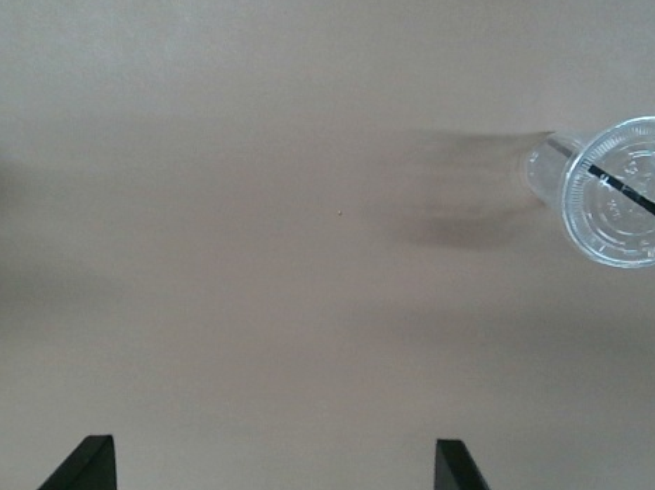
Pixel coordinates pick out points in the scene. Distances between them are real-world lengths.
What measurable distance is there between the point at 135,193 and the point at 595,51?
41.9 centimetres

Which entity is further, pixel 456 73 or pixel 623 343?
pixel 623 343

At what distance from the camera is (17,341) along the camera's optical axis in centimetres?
54.7

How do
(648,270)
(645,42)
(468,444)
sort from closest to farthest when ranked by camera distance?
1. (645,42)
2. (648,270)
3. (468,444)

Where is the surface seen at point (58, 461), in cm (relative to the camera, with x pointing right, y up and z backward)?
(-29.7, -23.9, -58.5)

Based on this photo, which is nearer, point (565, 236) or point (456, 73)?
point (456, 73)

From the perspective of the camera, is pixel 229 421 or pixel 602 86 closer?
pixel 602 86

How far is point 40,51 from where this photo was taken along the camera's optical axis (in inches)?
18.49

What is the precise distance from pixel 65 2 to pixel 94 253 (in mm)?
223

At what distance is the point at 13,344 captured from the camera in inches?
21.57

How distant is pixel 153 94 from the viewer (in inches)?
18.77

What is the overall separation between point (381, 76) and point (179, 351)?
328 mm

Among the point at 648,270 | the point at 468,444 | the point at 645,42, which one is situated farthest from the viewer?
the point at 468,444

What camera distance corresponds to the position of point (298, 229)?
506mm

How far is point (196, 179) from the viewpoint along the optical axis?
1.626 feet

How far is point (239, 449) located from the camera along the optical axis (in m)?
0.573

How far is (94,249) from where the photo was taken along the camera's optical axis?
51.7 centimetres

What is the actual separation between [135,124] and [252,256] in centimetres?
15.9

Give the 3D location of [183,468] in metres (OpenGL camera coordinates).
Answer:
(-0.157, -0.243, -0.582)

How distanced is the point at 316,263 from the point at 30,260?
0.920 ft

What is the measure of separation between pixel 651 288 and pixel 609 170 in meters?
0.224

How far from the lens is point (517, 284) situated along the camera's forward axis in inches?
20.25

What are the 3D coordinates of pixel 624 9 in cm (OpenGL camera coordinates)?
(24.3, 19.3, -44.8)
